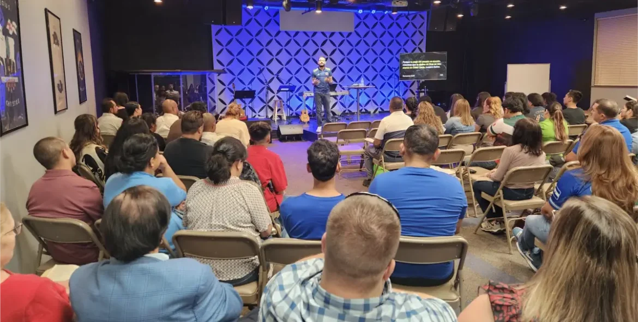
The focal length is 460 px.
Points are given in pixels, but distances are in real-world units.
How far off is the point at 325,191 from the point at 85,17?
7473 millimetres

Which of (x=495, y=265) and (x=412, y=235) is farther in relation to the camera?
(x=495, y=265)

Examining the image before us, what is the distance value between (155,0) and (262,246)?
8.35m

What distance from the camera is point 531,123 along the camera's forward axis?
4098 mm

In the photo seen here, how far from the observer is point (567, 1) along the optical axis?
11086 millimetres

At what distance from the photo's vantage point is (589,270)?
4.29ft

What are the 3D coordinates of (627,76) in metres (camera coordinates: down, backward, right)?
(-2.03, -11.02, 7.38)

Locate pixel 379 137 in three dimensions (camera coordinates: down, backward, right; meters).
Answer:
(-0.30, -5.96, 0.78)

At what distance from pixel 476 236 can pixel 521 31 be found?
11.2 m

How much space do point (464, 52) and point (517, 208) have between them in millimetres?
12153

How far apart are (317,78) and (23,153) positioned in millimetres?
8197

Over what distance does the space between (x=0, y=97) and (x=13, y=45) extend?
2.08 feet

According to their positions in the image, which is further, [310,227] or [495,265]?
[495,265]

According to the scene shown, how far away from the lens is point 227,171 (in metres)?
2.62

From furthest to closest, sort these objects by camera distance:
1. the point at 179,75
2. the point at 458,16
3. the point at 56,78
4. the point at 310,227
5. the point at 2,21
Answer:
the point at 458,16
the point at 179,75
the point at 56,78
the point at 2,21
the point at 310,227

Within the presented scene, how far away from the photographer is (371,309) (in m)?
1.14

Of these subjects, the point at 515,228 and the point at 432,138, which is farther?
the point at 515,228

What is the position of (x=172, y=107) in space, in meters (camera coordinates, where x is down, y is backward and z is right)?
(-0.73, -6.36, -2.02)

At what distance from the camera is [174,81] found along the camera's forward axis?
1026cm

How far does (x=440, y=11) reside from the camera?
12172 millimetres

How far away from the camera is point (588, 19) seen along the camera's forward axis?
38.6 feet

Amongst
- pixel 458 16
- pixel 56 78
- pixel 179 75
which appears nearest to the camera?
pixel 56 78

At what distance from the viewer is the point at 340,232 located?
1.17 meters
